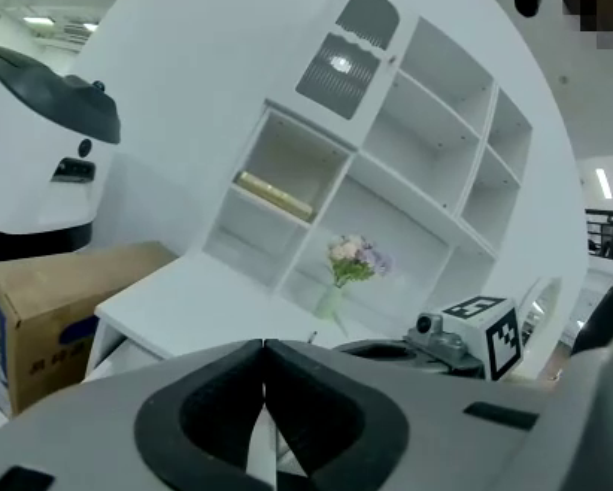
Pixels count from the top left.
Could you check which is nearer to the camera, point <251, 188> or point <401, 173>?
point <251, 188>
distance from camera to point <206, 281>? (in meters) Number only.
0.538
Given point <413, 205> and point <388, 297>, return the one farther from the camera.
point <388, 297>
How far away does point <398, 52> sit from the point where this was shot? (in meters) Number only.
0.585
What distance is point <439, 245> from the camera at? (in meters) Number only.
1.011
